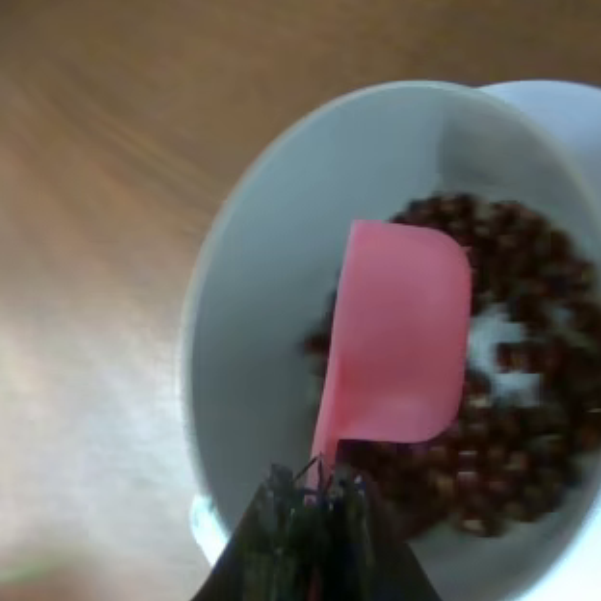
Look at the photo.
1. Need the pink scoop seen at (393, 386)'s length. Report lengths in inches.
~1.6in
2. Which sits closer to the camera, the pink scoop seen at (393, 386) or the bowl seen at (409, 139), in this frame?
the pink scoop
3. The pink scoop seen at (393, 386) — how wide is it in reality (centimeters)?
~2.5cm
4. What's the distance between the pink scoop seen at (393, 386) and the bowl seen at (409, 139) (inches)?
~2.9in
